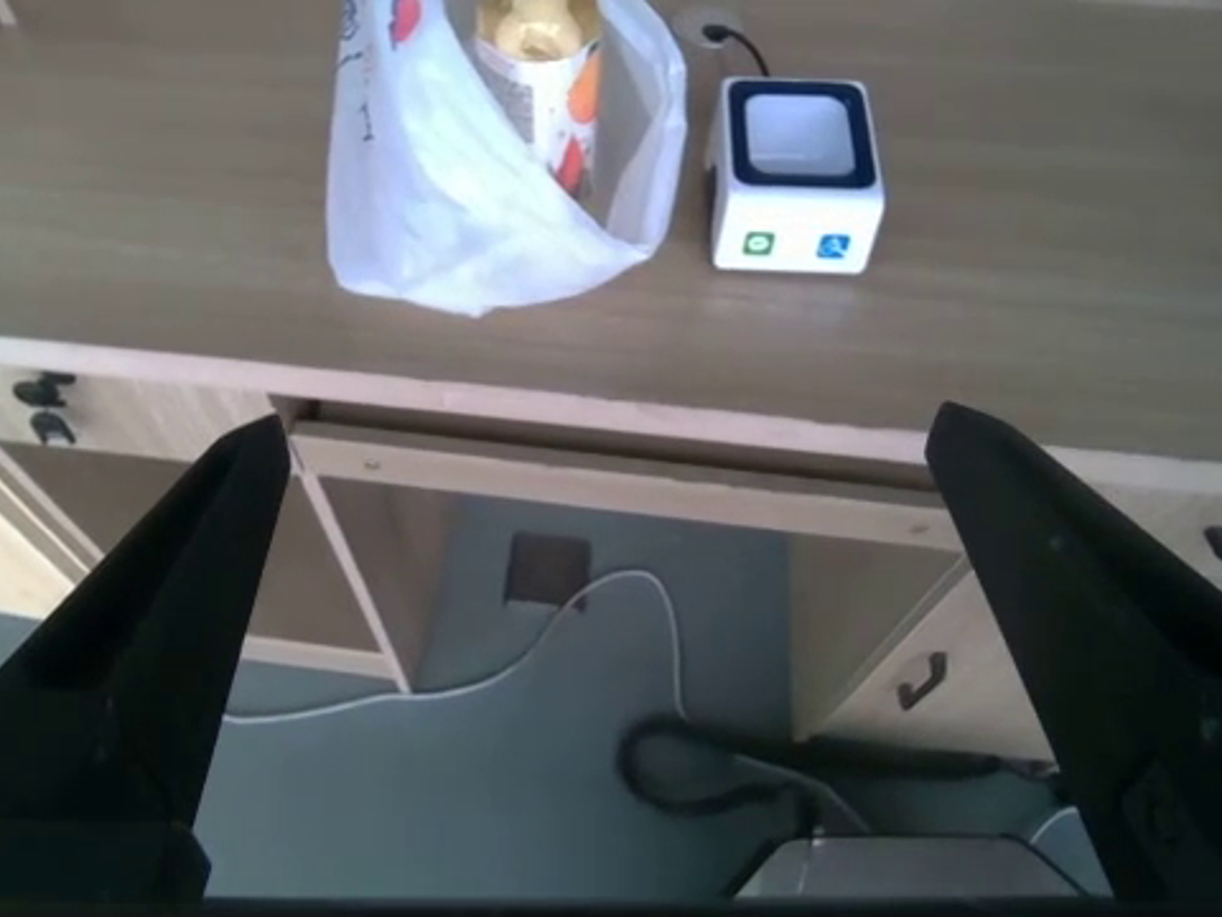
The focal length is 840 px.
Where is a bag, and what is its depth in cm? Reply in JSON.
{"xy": [462, 238], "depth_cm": 44.4}
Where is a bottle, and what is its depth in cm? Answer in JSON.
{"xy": [535, 98], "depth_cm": 46.6}
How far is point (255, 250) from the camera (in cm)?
55.2
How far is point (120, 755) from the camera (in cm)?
8.2
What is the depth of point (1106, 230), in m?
0.556
